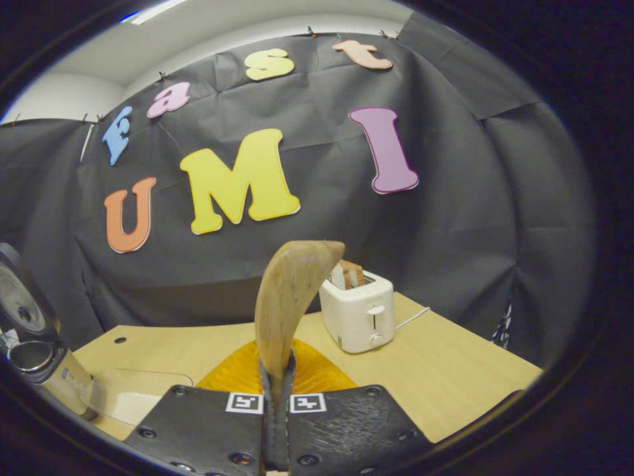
Q: Compute the depth of the spot at pixel (x=303, y=189) in camera coordinates. A rough figure will do. Use a full sentence.
A: The camera sees the spot at pixel (x=303, y=189) at a depth of 589 millimeters.
Q: What's the depth of the spot at pixel (x=436, y=321) in this frame? A rough figure will do. Use a full sentence.
A: The estimated depth of the spot at pixel (x=436, y=321) from the camera is 471 millimeters.
Q: What's the depth to the toaster @ (x=357, y=310)? A rough figure will do. Use a full sentence.
A: The estimated depth of the toaster @ (x=357, y=310) from the camera is 382 millimeters.
Q: Depth to the spot at pixel (x=422, y=386), please. A rough figure will do. Use a full sentence.
A: From the lens, the spot at pixel (x=422, y=386) is about 257 millimeters away.
